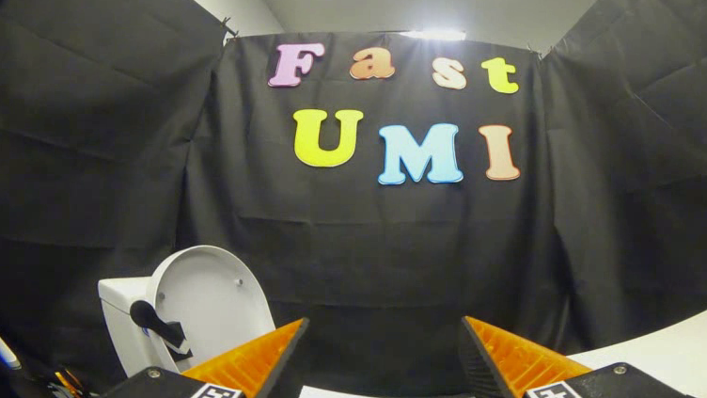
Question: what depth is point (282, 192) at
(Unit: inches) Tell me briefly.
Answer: The camera sees point (282, 192) at a depth of 51.1 inches.

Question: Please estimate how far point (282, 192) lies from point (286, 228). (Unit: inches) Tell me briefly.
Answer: Point (282, 192) and point (286, 228) sit about 7.0 inches from each other.

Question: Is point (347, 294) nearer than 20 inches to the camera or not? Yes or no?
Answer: No.

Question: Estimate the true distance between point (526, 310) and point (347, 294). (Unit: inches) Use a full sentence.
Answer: The vector from point (526, 310) to point (347, 294) has a length of 29.9 inches.

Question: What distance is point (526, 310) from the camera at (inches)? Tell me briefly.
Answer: The camera's distance to point (526, 310) comes out to 42.2 inches.

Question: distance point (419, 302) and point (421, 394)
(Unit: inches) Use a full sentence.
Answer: In the real scene, point (419, 302) and point (421, 394) are separated by 18.8 inches, point to point.

